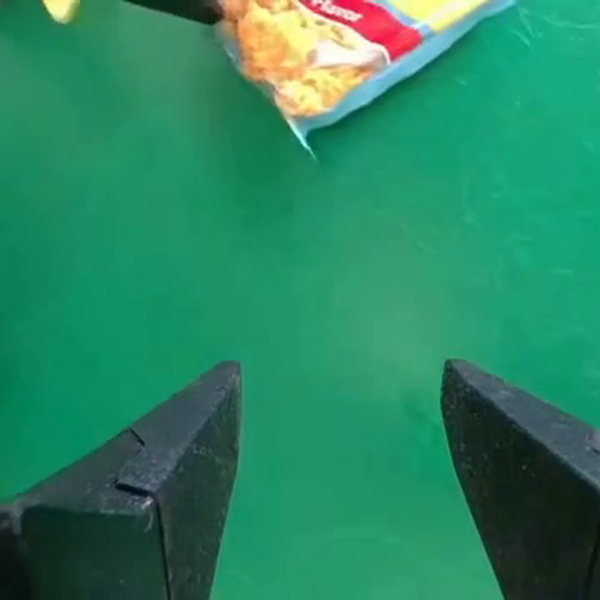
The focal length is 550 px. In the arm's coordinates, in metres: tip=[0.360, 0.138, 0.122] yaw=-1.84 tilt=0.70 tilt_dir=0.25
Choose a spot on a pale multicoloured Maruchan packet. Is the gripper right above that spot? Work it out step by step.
Pale multicoloured Maruchan packet: pixel (327, 50)
Spot straight below the gripper: (443, 412)
Gap right in the picture ≈ -0.032 m
Gap up in the picture ≈ 0.147 m
Picture right, in the arm's axes = (cos(yaw), sin(yaw)) = (cos(-1.84), sin(-1.84)) = (-0.266, -0.964)
Picture up, in the arm's axes = (-sin(yaw), cos(yaw)) = (0.964, -0.266)
Move = gap right × picture right + gap up × picture up = -0.032 × (-0.266, -0.964) + 0.147 × (0.964, -0.266) = (0.150, -0.008) m
Goal = tip + move = (0.360, 0.138) + (0.150, -0.008) = (0.510, 0.130) m
Length of the move = √(0.150² + (-0.008)²) = 0.150 m
Lined up (within 0.02 m)? 0.150 ≥ 0.02, so no
